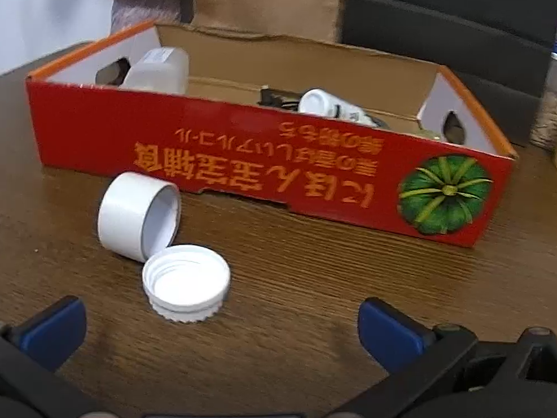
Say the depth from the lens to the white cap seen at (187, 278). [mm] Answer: Seen from the camera, the white cap seen at (187, 278) lies at a depth of 195 mm.
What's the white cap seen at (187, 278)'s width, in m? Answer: To fit around the white cap seen at (187, 278), the fingers should spread 0.040 m.
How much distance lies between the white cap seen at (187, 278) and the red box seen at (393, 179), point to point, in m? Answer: The real-world distance between the white cap seen at (187, 278) and the red box seen at (393, 179) is approximately 0.134 m.
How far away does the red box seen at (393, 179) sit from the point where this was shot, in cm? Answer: The z-distance from the camera to the red box seen at (393, 179) is 23.5 cm.
